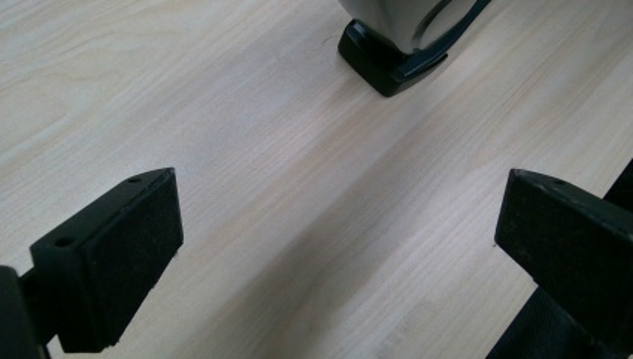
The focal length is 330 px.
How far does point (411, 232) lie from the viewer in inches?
6.66

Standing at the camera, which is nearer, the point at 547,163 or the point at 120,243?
the point at 120,243

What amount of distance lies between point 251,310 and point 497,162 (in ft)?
0.514

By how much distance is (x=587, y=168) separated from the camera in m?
0.194

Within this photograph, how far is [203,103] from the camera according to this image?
17.2 centimetres

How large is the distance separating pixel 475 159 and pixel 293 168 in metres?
0.105

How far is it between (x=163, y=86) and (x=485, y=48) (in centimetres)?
19.6

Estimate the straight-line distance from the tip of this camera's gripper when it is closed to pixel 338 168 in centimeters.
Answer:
6.2

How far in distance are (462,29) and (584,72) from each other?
0.095 metres

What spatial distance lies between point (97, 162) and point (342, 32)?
15.2cm

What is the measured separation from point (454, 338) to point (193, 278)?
129 mm

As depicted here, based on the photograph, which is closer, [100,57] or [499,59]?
[100,57]

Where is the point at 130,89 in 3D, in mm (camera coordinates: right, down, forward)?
(-98, -48, 169)

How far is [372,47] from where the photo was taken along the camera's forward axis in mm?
180

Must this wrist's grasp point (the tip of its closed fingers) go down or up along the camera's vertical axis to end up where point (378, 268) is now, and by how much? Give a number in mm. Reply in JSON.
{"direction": "down", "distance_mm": 42}

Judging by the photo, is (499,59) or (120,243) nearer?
(120,243)

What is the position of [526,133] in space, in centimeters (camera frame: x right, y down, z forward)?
(12.7, -2.8, 19.4)

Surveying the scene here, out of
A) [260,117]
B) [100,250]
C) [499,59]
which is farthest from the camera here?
[499,59]

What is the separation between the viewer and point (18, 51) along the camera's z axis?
0.546ft

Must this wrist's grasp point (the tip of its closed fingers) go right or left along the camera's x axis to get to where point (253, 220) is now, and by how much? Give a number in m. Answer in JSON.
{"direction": "left", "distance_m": 0.041}

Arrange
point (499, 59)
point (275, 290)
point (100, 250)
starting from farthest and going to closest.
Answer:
point (499, 59)
point (275, 290)
point (100, 250)

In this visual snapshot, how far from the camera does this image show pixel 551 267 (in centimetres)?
7.7

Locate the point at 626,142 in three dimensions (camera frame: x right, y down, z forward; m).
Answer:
(0.195, -0.023, 0.202)

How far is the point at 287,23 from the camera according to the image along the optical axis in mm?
192

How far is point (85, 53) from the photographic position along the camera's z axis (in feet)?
0.561

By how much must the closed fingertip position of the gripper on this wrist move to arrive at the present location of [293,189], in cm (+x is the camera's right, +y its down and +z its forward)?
(-2.2, 0.3, 5.5)

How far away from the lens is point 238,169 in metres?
0.166
